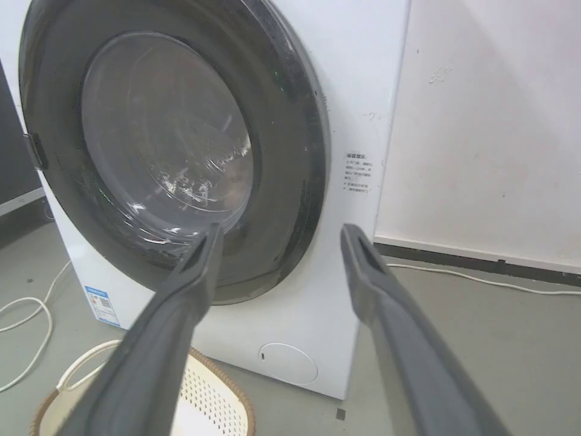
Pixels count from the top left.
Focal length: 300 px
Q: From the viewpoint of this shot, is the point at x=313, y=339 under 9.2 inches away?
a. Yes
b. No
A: b. No
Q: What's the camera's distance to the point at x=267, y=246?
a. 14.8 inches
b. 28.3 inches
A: a. 14.8 inches
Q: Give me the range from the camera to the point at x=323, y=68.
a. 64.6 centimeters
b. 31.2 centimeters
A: b. 31.2 centimeters
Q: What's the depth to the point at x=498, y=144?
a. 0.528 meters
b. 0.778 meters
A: b. 0.778 meters
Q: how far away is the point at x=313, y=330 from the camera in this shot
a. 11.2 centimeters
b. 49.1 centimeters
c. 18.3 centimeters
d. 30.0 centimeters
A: b. 49.1 centimeters
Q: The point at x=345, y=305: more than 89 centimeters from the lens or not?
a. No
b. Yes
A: a. No
